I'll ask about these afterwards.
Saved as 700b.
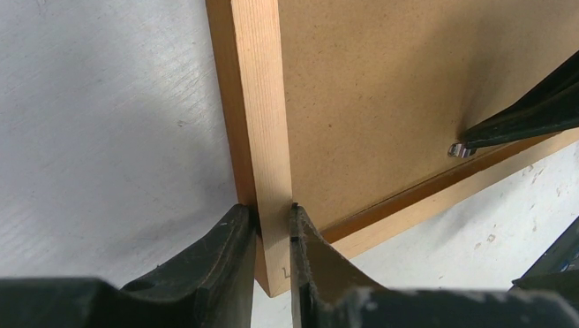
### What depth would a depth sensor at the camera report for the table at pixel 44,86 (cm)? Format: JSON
{"estimate_cm": 10.4}

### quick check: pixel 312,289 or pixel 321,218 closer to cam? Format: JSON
{"estimate": "pixel 312,289"}

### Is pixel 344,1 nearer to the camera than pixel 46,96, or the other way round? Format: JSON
{"estimate": "pixel 46,96"}

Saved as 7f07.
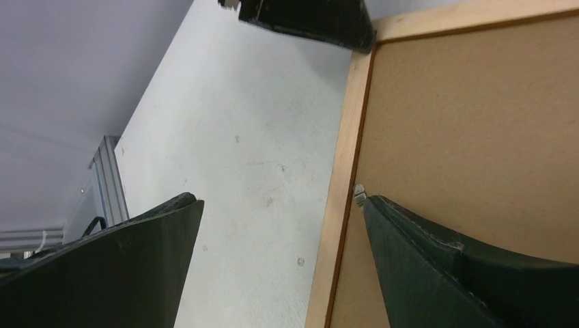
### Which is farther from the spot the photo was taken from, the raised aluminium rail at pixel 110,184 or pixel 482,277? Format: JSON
{"estimate": "raised aluminium rail at pixel 110,184"}

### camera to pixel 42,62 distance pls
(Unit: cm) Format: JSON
{"estimate_cm": 40.4}

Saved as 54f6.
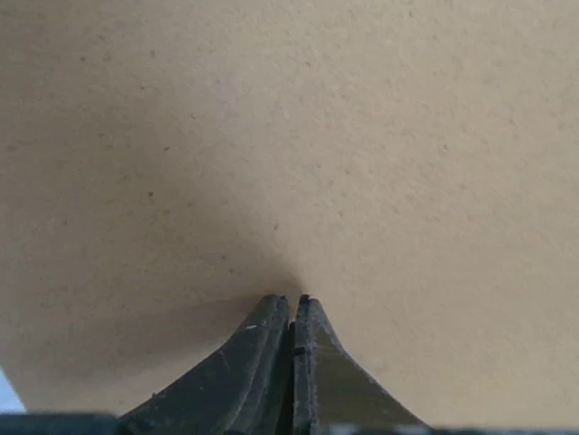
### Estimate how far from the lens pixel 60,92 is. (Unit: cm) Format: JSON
{"estimate_cm": 11.1}

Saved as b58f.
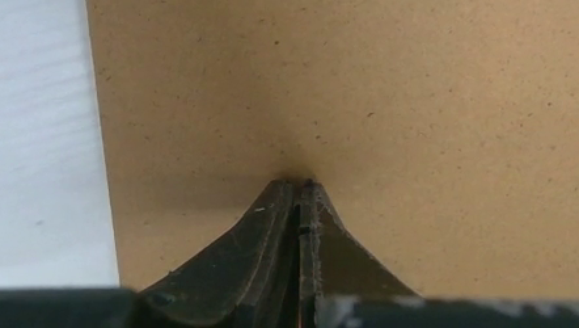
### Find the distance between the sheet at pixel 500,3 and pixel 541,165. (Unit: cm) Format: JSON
{"estimate_cm": 4.7}

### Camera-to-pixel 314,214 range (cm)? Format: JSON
{"estimate_cm": 11.5}

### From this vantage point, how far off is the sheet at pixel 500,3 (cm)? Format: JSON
{"estimate_cm": 12.4}

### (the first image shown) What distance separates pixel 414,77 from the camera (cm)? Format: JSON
{"estimate_cm": 17.0}

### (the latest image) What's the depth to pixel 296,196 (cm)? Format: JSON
{"estimate_cm": 13.2}

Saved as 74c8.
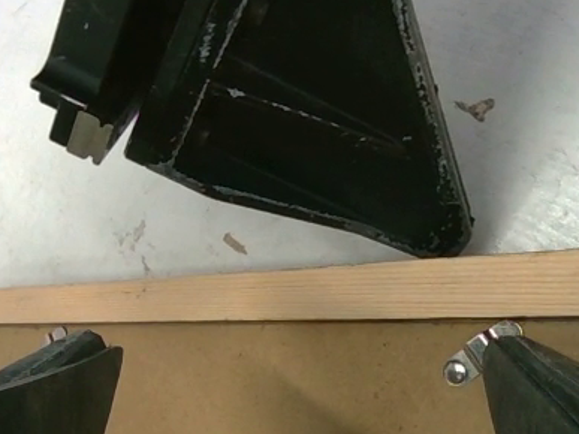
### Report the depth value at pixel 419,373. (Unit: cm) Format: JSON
{"estimate_cm": 16.3}

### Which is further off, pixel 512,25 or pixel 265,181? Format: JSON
{"estimate": "pixel 512,25"}

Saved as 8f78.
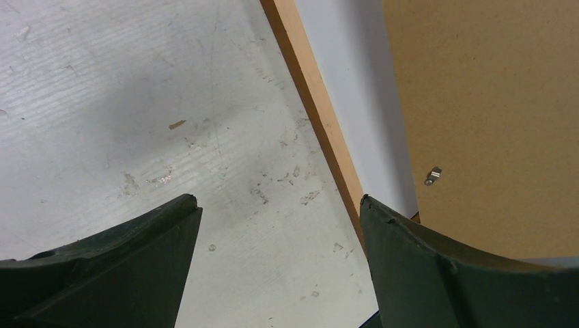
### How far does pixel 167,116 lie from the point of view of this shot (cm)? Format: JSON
{"estimate_cm": 20.8}

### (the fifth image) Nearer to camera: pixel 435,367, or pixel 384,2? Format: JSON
{"estimate": "pixel 384,2"}

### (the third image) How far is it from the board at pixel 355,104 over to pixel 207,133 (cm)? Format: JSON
{"estimate_cm": 3.2}

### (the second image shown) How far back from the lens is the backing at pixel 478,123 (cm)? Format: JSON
{"estimate_cm": 15.5}

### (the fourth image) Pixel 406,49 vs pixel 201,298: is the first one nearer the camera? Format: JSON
{"estimate": false}

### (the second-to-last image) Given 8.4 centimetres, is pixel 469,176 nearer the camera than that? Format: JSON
{"estimate": false}

